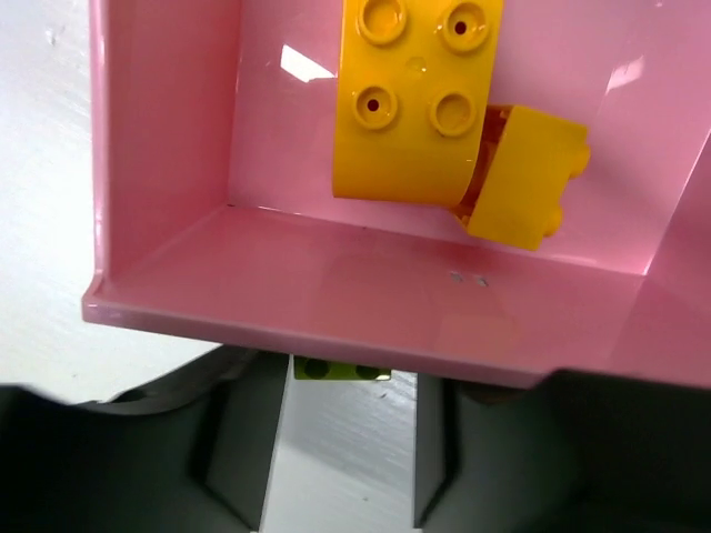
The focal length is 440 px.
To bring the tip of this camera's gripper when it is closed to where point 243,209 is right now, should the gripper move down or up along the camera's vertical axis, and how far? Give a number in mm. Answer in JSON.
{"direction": "up", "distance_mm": 35}

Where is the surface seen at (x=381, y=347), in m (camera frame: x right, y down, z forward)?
(0.004, 0.013, 0.072)

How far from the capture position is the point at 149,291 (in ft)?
0.243

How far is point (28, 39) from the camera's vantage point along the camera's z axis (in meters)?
0.123

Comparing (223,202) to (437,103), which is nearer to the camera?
(437,103)

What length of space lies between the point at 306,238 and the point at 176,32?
0.055 meters

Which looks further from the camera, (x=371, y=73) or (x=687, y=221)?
(x=687, y=221)

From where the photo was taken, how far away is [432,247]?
5.19 inches

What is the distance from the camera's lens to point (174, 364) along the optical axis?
3.81 inches

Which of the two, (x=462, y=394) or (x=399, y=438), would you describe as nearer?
(x=462, y=394)

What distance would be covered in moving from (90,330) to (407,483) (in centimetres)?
13.5

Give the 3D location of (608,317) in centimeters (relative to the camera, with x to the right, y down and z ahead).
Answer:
(6.0, 1.1, 10.3)

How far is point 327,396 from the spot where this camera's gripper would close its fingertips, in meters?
0.034

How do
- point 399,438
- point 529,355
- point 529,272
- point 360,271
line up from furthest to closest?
point 399,438
point 529,272
point 360,271
point 529,355

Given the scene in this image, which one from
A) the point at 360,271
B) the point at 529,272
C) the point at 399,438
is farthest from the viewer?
the point at 399,438

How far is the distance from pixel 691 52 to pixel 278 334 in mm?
141

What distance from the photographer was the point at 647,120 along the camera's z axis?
0.129 metres

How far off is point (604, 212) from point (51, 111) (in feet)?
0.568

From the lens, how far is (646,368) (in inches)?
3.19

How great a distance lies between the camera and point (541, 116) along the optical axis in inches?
3.88

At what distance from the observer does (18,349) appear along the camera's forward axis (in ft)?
0.510

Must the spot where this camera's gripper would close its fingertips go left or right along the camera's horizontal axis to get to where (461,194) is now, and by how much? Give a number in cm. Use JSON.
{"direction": "right", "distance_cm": 3.1}

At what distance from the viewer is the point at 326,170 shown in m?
0.133

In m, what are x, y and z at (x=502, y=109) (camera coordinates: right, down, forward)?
(0.035, -0.038, 0.102)

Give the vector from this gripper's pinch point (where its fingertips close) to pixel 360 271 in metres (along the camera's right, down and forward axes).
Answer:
(0.007, -0.016, -0.047)

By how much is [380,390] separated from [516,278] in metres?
0.070

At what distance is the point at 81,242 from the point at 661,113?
0.186 metres
